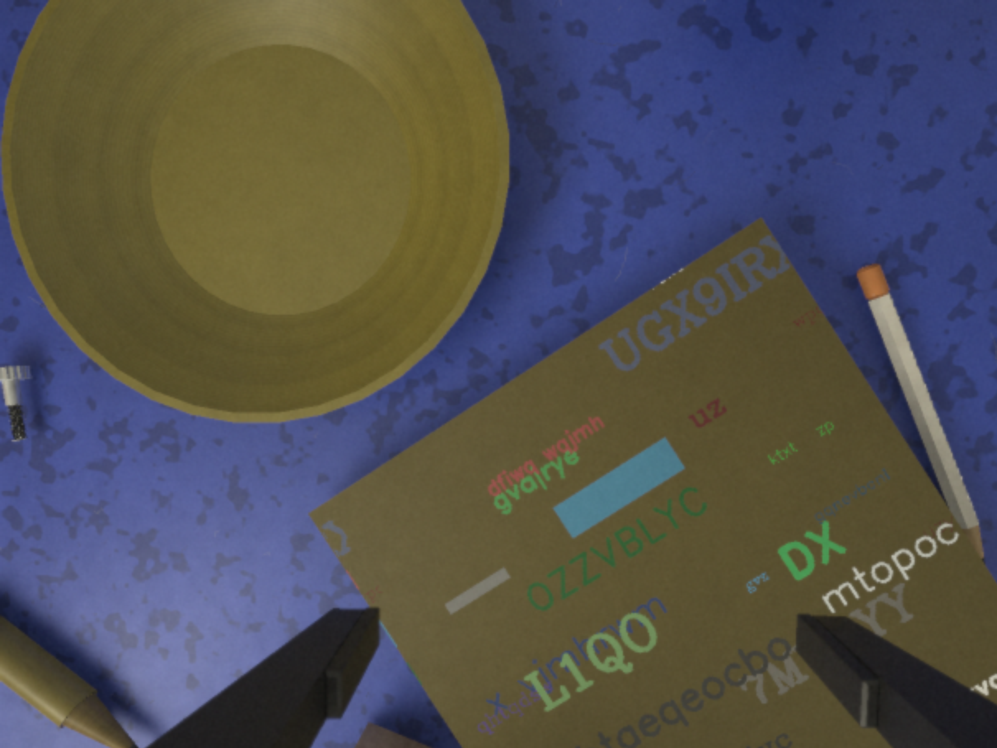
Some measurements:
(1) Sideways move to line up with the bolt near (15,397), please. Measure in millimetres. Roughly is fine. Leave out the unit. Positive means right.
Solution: -187
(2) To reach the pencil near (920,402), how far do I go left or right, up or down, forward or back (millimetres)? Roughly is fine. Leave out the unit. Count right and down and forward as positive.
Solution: [113, -31, 98]
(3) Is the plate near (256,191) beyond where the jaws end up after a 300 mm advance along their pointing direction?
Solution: Nope
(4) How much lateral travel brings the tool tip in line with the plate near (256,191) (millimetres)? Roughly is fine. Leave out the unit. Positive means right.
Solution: -102
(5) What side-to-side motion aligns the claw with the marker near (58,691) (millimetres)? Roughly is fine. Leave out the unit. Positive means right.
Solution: -172
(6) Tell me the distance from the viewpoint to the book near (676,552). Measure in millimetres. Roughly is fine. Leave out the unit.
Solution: 206
